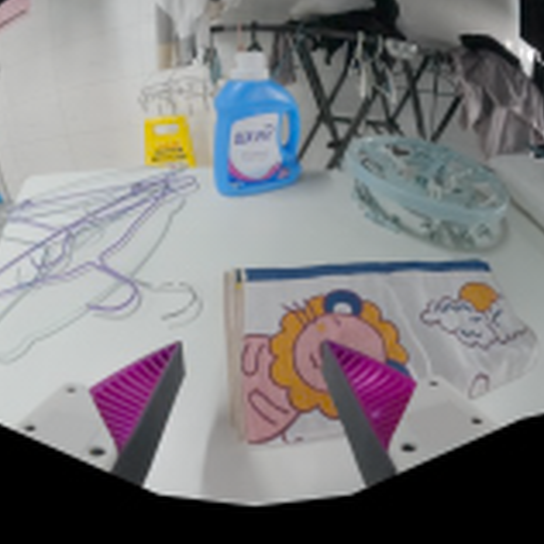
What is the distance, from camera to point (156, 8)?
0.591m

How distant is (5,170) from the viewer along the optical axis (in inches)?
58.60

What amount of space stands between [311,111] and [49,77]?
1.598 m

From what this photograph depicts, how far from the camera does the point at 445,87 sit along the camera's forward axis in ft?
3.570

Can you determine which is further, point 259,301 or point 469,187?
point 469,187

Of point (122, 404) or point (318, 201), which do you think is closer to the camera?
point (122, 404)

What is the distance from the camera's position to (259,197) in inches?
18.91

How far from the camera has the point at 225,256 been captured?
0.369 m

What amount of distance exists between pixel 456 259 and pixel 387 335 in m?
0.196

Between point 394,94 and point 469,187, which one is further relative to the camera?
point 394,94

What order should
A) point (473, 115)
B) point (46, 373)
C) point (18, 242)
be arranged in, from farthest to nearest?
point (473, 115)
point (18, 242)
point (46, 373)

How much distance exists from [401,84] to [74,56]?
180.0cm

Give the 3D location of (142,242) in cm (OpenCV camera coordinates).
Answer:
(-17.5, -3.7, 38.3)

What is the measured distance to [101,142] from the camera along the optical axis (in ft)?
4.828

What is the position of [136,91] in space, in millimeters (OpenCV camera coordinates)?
(-730, -954, 1285)

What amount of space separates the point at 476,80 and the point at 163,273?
118.9cm

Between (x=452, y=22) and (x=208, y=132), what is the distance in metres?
1.639

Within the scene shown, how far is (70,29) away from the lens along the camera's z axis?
937mm

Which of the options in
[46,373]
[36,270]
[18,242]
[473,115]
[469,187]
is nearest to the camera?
[46,373]

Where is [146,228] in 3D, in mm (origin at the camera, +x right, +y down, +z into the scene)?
(-181, -59, 406)

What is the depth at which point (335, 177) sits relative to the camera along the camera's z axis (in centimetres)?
54.8

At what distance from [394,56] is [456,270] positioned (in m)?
0.882

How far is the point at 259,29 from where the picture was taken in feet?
2.426
